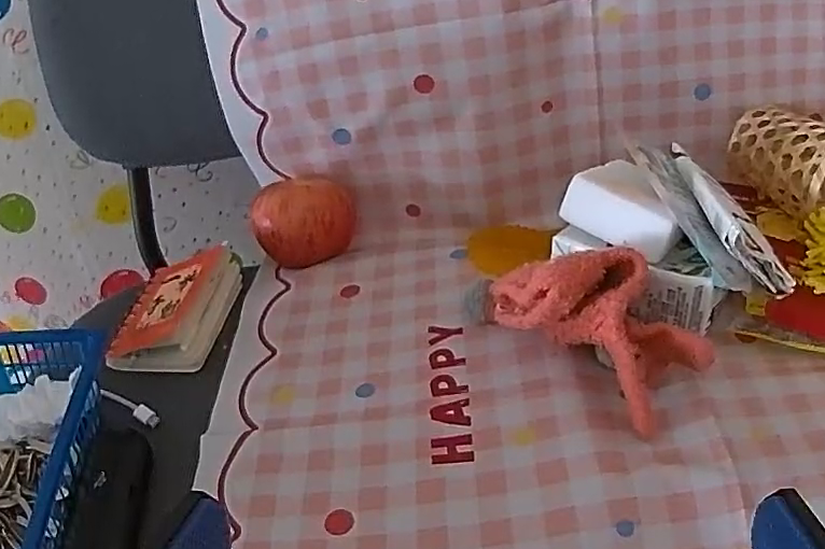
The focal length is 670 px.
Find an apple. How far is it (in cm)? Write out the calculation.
Location: (306, 216)
Edge pixels: (254, 233), (354, 208)
Apparent size = √((354 - 254)² + (233 - 208)²) = 103 px
Real size ≈ 7.9 cm
Distance = focal length · real size / apparent size = 670 · 7.9 / 103 = 51.4 cm
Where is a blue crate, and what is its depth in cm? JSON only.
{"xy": [7, 362], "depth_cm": 34.7}
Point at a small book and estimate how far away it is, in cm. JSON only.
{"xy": [173, 323], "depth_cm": 40.5}
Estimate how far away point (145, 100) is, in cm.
44.4
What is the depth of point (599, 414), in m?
0.346
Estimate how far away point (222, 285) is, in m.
0.458
